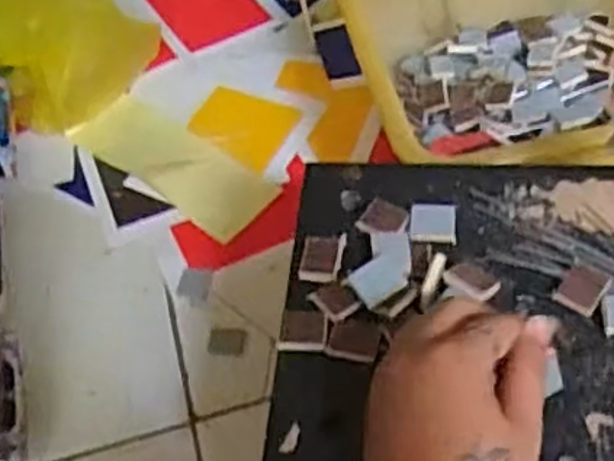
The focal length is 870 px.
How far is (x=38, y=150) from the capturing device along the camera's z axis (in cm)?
73.7

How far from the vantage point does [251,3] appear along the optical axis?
853 millimetres

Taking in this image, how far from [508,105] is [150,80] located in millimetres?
317

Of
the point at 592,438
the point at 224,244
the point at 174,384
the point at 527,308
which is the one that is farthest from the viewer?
the point at 224,244

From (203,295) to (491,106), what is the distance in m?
0.27

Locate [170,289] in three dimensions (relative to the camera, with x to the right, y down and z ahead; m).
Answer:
(-0.100, 0.043, 0.642)

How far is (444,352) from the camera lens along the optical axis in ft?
1.14

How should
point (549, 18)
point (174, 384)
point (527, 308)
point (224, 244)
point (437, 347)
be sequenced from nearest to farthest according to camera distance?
point (437, 347) < point (527, 308) < point (174, 384) < point (224, 244) < point (549, 18)

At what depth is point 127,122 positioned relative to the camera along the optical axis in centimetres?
75.4

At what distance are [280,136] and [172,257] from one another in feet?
0.46

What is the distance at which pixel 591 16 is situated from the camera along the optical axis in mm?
745

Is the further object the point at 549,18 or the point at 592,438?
the point at 549,18

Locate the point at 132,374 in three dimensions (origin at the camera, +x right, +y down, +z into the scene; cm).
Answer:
(-11.9, 9.9, 59.8)

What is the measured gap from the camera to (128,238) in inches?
26.67

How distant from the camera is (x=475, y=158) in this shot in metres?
0.52

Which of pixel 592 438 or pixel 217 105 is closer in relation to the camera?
pixel 592 438

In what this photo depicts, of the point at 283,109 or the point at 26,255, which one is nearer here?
the point at 26,255

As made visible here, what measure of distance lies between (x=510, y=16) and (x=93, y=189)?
386 millimetres

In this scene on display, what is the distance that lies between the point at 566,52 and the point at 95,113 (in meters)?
0.40

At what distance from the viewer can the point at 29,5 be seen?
0.69 metres

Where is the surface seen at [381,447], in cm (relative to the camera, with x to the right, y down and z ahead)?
(3.0, 8.9, 35.5)

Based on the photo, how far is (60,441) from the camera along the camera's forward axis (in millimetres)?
570

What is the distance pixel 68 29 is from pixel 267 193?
0.21m
